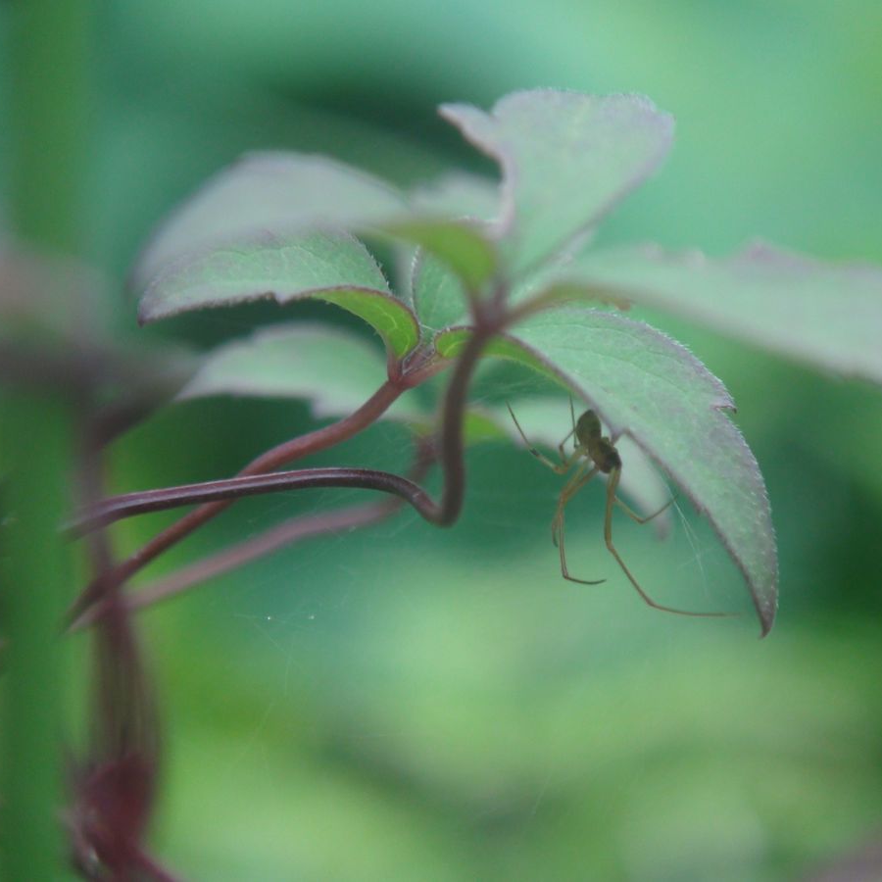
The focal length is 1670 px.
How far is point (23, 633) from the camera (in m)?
0.075
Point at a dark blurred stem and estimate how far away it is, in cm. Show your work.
Location: (269, 543)
Edges: (71, 628), (430, 463)
Span in pixels = √((430 - 71)² + (628 - 463)²) = 395 px
Real span ≈ 3.2 cm
Distance = focal length × real span / span in pixels = 1670 × 3.2 / 395 = 13.5 cm
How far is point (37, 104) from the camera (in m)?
0.071
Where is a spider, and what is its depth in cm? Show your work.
Location: (579, 478)
Edges: (511, 406), (663, 611)
Span in pixels = √((663 - 511)² + (611 - 406)²) = 255 px
Real span ≈ 2.0 cm
Distance = focal length × real span / span in pixels = 1670 × 2.0 / 255 = 13.1 cm
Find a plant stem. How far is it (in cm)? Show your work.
Location: (253, 487)
Edges: (70, 525), (416, 483)
Span in pixels = √((416 - 70)² + (525 - 483)²) = 349 px
Real span ≈ 2.1 cm
Distance = focal length × real span / span in pixels = 1670 × 2.1 / 349 = 10.0 cm
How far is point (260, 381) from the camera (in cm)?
12.7
